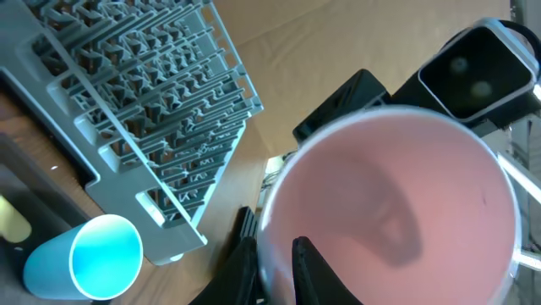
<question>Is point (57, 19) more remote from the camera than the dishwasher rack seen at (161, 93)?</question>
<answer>No.</answer>
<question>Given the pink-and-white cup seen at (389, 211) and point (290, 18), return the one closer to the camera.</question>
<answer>Going with the pink-and-white cup seen at (389, 211).</answer>
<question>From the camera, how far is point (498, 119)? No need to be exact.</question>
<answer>It's 16 centimeters away.</answer>
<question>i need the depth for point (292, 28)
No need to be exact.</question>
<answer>About 78 centimeters from the camera.</answer>
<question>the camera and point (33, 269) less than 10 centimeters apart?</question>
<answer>No.</answer>
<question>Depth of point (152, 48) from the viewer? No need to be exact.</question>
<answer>Roughly 52 centimeters from the viewpoint.</answer>
